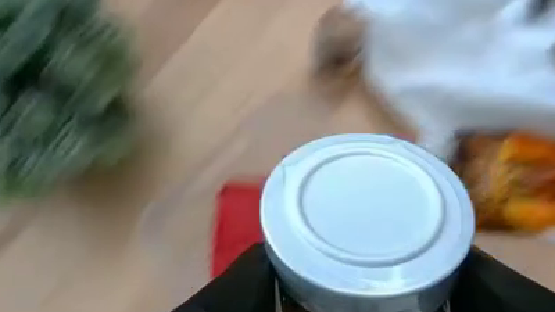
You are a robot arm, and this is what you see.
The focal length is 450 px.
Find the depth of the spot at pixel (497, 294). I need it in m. About 0.073 m
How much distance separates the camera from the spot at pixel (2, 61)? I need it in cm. About 23.6 cm
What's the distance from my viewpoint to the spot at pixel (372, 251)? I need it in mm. About 85 mm
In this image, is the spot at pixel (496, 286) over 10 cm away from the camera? No
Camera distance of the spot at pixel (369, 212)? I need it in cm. About 9.0 cm
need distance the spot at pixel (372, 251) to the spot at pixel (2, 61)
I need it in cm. About 22.7 cm
